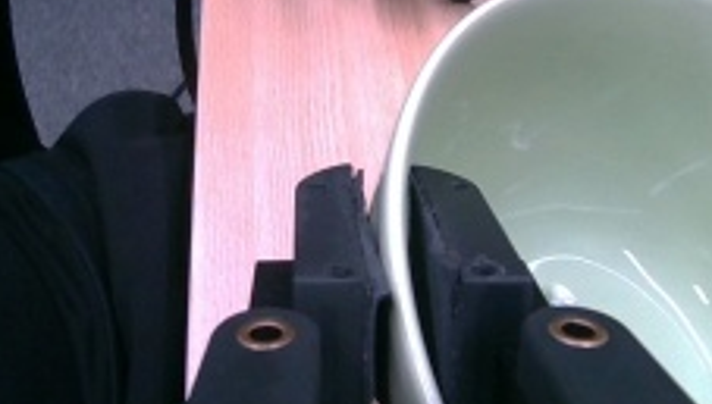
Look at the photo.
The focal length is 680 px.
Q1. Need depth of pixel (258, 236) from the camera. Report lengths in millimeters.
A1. Roughly 233 mm from the viewpoint.

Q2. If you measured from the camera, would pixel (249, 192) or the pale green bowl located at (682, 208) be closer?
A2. That would be the pale green bowl located at (682, 208).

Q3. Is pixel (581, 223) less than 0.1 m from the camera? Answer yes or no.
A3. No

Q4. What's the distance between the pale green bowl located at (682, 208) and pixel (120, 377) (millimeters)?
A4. Best guess: 196 mm.

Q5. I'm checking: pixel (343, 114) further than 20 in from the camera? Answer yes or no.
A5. No

